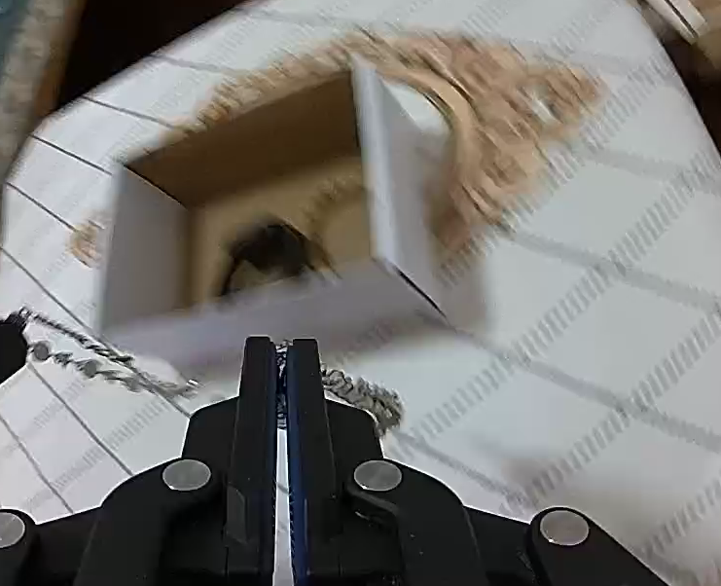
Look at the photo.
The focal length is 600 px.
Prompt: How far does the camera sit from the surface at (11, 563) in centimetres? A rough figure will do. Answer in JSON.
Response: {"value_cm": 6}

Prompt: How far does the camera sit from the surface at (694, 222) in centimetres? A rough figure will do. Answer in JSON.
Response: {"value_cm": 26}

Prompt: How far does the camera sit from the surface at (541, 538) in centimetres? A rough figure will do. Answer in JSON.
Response: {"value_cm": 7}

Prompt: How far does the camera sit from the surface at (405, 227) in centimetres? A rough figure will do. Answer in JSON.
Response: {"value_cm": 27}

Prompt: How far does the camera sit from the surface at (44, 416) in centimetres? A rough figure will do. Answer in JSON.
Response: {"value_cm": 40}

Prompt: How far does the camera sit from the surface at (25, 538) in centimetres? A rough figure will do. Answer in JSON.
Response: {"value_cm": 7}

Prompt: What's the as-the-crow-flies distance from the surface at (541, 538) to the surface at (25, 538) in centimetres? A rough figure will do. Answer in JSON.
Response: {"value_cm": 7}

Prompt: How far from the camera would you say the surface at (627, 480) is in centimetres? A rough figure will do. Answer in JSON.
Response: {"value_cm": 24}

